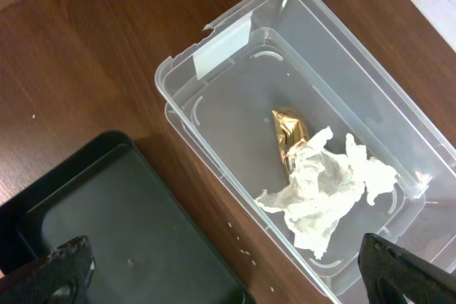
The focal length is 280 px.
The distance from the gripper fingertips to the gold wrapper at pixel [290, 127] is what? 10.1 in
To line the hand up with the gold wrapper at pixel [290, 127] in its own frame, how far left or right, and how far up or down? right: 3.0 in, down: 1.8 in
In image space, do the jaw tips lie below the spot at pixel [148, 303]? no
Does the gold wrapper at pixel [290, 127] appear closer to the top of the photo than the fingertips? yes
